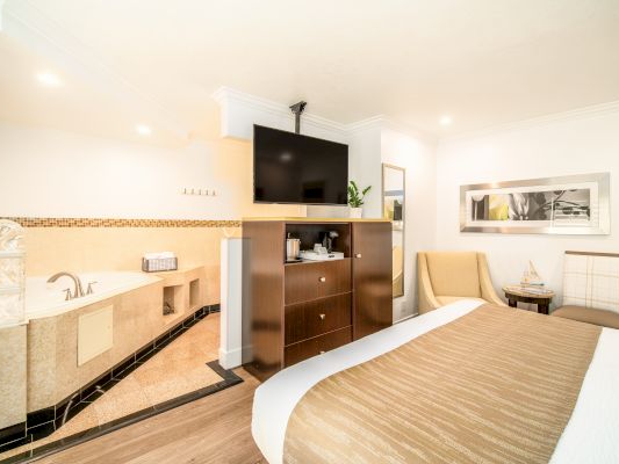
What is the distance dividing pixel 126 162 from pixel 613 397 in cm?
478

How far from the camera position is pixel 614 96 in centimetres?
269

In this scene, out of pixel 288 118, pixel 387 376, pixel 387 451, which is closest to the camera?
pixel 387 451

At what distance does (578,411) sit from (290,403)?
101 centimetres

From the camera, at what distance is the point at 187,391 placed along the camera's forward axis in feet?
7.65

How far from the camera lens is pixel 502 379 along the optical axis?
3.79 ft

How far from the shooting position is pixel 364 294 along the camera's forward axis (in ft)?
9.15

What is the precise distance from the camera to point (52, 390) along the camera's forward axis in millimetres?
2001

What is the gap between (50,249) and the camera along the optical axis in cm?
335

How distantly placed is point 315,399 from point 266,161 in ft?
6.86

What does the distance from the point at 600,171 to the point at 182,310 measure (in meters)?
5.09

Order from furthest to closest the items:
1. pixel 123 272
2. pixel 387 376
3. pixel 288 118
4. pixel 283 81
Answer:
1. pixel 123 272
2. pixel 288 118
3. pixel 283 81
4. pixel 387 376

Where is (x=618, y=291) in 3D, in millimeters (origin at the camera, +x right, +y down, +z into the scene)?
(3045, 587, 2700)

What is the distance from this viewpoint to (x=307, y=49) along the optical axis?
2.08m

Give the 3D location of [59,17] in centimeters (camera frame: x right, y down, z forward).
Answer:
(-155, -134, 185)

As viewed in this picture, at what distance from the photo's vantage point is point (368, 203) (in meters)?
3.50

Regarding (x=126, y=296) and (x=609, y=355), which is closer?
(x=609, y=355)

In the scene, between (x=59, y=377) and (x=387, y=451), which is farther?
(x=59, y=377)

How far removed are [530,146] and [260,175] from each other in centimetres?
326

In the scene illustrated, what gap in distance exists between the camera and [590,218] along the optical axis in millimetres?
2977

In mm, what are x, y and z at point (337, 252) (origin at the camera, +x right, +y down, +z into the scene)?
(277, 197, 2792)

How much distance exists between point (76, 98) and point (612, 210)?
17.2 ft

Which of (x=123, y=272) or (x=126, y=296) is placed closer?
(x=126, y=296)
